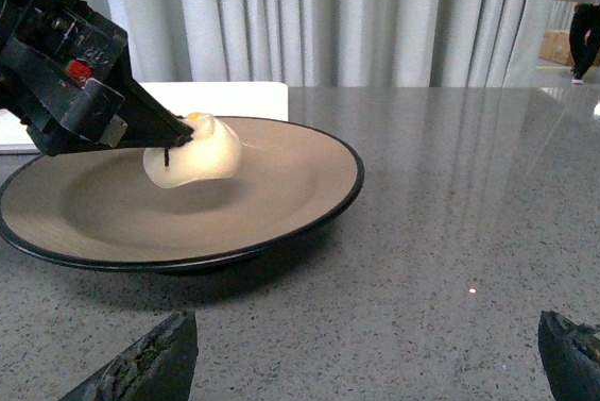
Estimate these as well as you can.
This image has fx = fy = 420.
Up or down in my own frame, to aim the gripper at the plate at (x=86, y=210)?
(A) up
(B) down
B
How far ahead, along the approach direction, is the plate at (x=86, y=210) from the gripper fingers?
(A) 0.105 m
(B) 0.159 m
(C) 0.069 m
B
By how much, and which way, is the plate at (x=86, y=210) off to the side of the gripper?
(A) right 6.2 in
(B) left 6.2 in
B
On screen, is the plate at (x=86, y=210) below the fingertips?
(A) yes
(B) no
B
